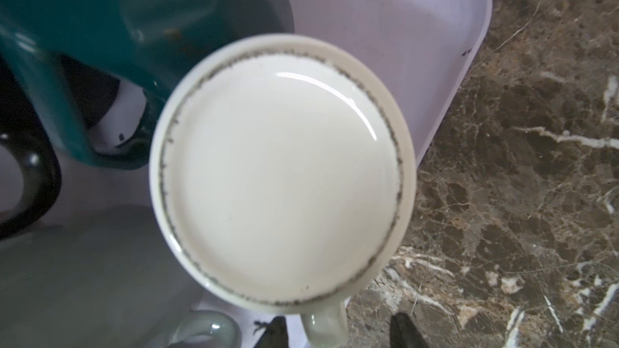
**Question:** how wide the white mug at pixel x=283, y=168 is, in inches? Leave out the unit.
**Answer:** 3.0

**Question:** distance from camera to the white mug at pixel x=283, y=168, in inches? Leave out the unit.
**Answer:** 2.9

